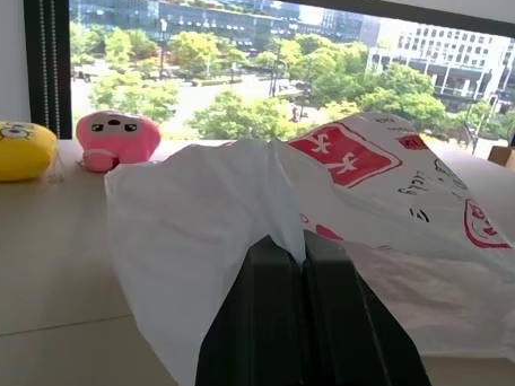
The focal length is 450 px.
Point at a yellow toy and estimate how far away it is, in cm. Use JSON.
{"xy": [0, 150], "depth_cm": 41.8}
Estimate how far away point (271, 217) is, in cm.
9.9
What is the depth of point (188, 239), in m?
0.130
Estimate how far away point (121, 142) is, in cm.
48.3
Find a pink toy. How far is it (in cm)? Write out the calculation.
Location: (113, 137)
Edges: (82, 146), (155, 127)
Size in pixels = √((155 - 82)² + (146 - 127)²) = 75 px
Real size ≈ 8.3 cm
Distance from the camera = focal length · real size / size in pixels = 450 · 8.3 / 75 = 49.8 cm
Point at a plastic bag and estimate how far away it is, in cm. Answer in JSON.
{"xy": [216, 190], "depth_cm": 12.7}
